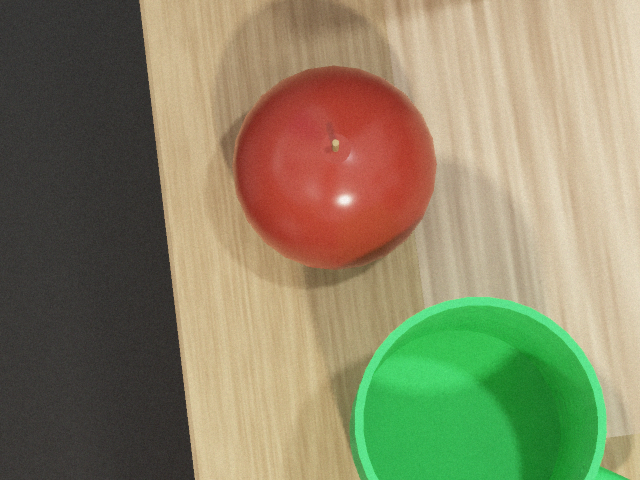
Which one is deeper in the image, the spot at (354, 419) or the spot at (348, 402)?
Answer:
The spot at (348, 402), I'd say.
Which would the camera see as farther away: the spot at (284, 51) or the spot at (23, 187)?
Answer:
That's the spot at (23, 187).
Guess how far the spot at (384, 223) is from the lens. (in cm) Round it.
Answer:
Close to 63 cm.
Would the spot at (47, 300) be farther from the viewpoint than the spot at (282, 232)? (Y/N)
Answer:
Y
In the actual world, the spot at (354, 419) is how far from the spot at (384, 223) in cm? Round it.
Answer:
The distance is about 8 cm.
